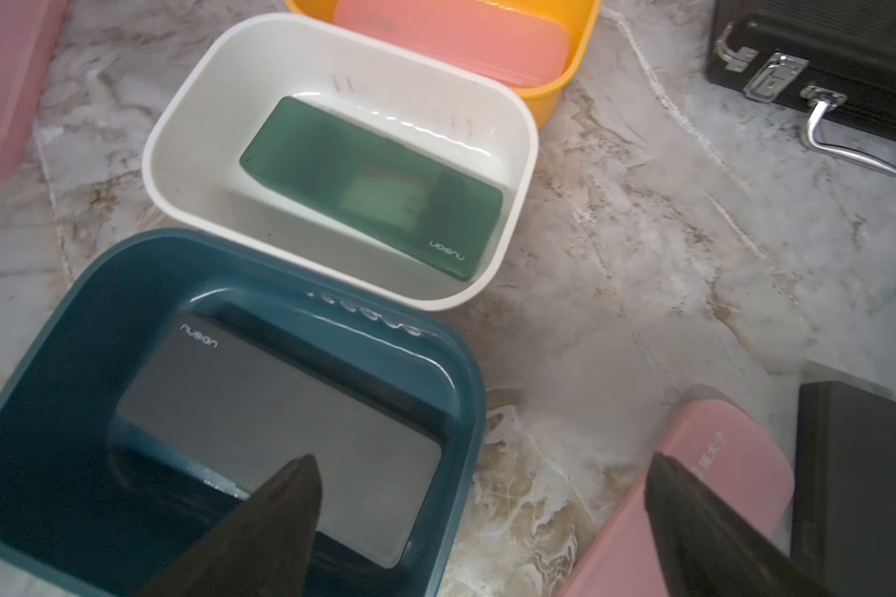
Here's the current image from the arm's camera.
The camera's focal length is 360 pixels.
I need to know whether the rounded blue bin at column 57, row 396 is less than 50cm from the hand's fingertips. yes
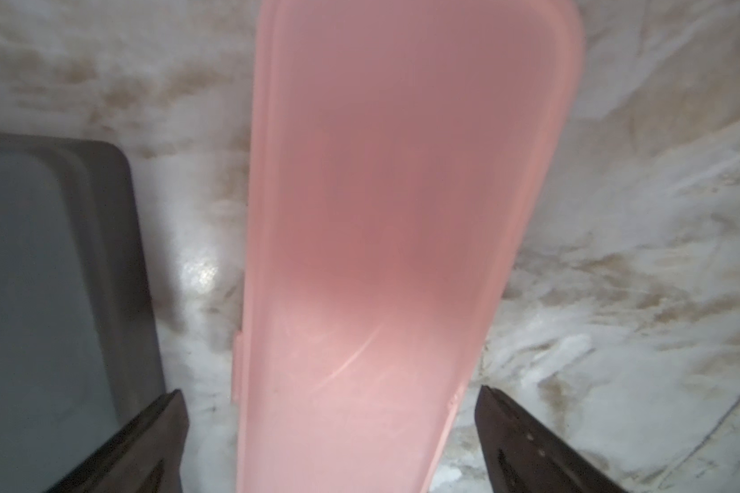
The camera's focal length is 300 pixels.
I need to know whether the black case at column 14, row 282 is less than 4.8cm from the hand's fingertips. no
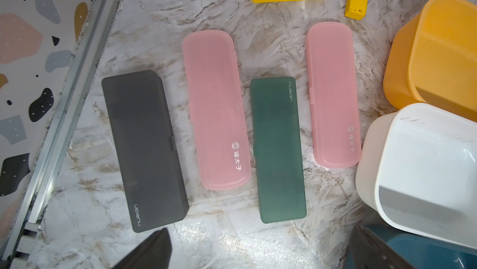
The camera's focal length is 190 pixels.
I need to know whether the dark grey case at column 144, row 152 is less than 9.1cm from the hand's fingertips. no
